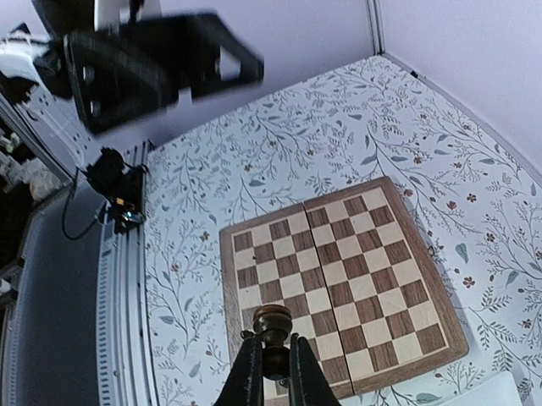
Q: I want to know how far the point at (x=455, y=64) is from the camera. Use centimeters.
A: approx. 48.4 centimeters
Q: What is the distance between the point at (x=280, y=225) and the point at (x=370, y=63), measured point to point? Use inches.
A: approx. 21.4 inches
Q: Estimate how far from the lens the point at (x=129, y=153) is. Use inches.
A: approx. 30.3 inches
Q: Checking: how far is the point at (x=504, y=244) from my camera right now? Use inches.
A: approx. 12.6 inches
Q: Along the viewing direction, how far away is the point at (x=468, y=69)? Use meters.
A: approx. 0.450 meters
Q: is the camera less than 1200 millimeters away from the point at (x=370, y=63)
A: yep
